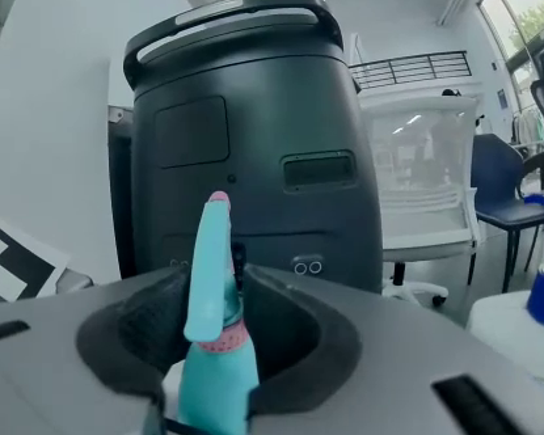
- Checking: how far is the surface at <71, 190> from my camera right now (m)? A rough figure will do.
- about 0.23 m
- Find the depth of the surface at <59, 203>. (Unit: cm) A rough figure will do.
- about 21 cm
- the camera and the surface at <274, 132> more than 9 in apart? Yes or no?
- yes
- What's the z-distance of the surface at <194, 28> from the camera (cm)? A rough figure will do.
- about 27 cm
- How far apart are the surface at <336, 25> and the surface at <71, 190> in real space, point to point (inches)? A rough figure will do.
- about 23 in
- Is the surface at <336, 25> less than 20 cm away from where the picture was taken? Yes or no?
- no
